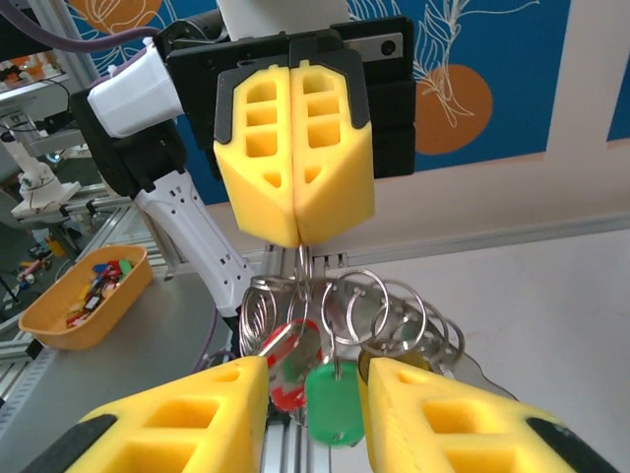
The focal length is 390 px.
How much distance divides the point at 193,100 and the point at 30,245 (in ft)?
10.601

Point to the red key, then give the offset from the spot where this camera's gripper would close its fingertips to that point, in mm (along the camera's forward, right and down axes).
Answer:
[288,358], offset (25, -9, 4)

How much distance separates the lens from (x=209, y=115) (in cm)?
16.6

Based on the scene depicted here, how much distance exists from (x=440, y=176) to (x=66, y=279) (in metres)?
0.790

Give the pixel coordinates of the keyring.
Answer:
(394,305)

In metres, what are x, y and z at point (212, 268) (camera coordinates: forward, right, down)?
(0.487, -0.127, 0.040)

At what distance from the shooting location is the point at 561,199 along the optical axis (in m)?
0.796

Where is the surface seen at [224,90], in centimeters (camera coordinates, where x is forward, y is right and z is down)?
(13.3, -3.1, -5.1)

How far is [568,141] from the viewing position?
719 millimetres

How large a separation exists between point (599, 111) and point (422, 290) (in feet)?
1.485

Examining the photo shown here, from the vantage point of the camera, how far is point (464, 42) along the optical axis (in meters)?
0.617

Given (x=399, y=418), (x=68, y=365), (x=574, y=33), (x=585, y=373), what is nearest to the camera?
(x=399, y=418)

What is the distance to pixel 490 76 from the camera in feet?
2.122

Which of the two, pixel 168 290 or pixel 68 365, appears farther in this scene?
pixel 168 290

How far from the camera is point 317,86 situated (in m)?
0.133

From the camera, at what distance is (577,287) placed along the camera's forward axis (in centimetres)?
62.0

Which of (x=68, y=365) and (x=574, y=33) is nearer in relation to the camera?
(x=574, y=33)

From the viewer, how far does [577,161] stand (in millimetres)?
745

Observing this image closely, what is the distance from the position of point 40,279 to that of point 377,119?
2.814 m
